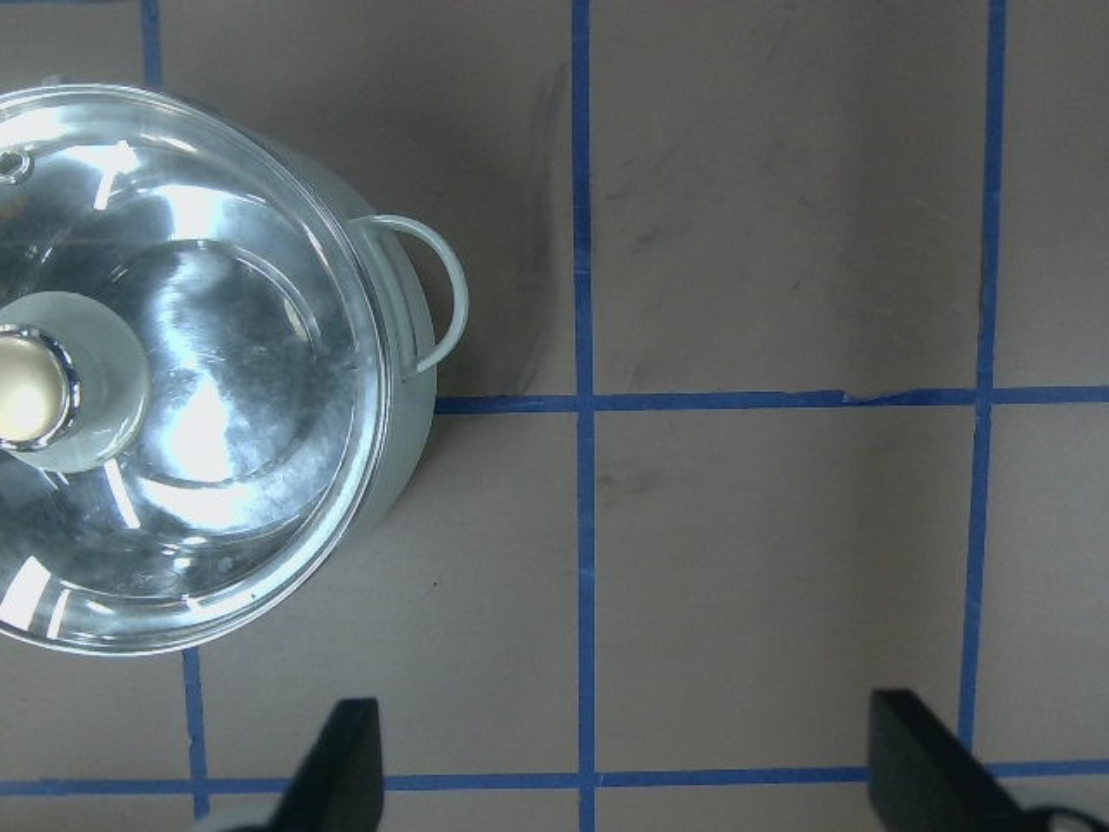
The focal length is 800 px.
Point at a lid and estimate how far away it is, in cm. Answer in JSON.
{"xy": [224, 435], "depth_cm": 39.0}
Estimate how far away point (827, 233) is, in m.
0.466
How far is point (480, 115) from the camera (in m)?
0.457
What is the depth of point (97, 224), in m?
0.378
